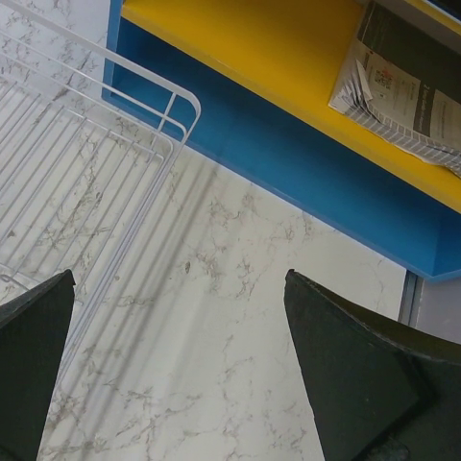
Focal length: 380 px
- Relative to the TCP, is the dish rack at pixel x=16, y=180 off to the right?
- No.
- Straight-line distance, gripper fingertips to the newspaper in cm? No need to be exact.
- ~39 centimetres.
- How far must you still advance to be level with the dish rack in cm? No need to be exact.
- ~23 centimetres.
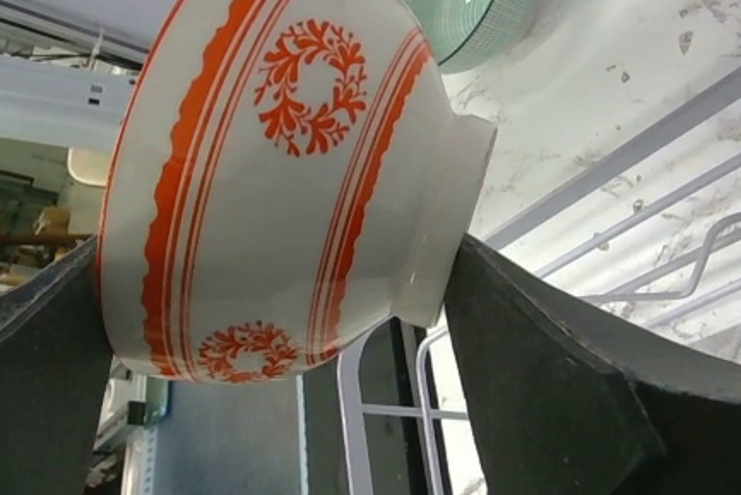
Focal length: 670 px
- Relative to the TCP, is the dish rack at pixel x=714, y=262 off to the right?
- Yes.
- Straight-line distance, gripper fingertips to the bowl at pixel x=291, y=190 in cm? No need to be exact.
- ~3 centimetres.
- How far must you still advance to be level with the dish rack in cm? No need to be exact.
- ~6 centimetres.
